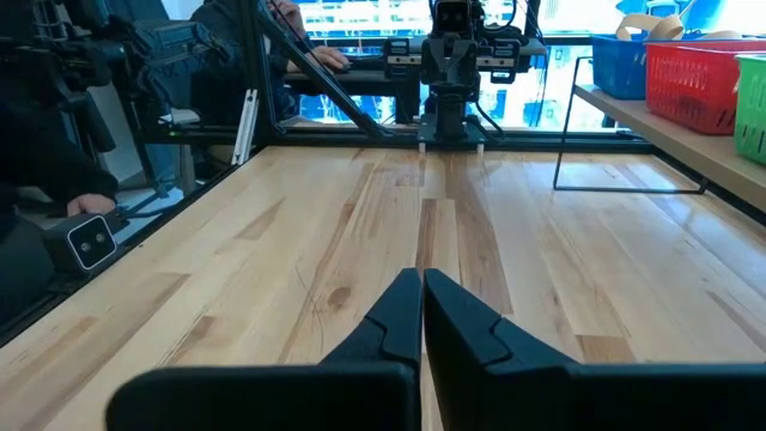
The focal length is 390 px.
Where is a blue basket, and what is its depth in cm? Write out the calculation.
Pixel: (618, 54)
Edges: (618, 40), (618, 97)
Size in pixels = 97 - 40 = 57 px
Real size ≈ 6.0 cm
Distance = focal length · real size / size in pixels = 390 · 6.0 / 57 = 41.1 cm
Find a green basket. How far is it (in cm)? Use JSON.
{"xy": [746, 125], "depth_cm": 24.9}
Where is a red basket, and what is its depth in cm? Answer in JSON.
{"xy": [692, 73], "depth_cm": 30.2}
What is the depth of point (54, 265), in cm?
36.2
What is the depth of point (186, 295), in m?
0.337
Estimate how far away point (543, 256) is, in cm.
38.8
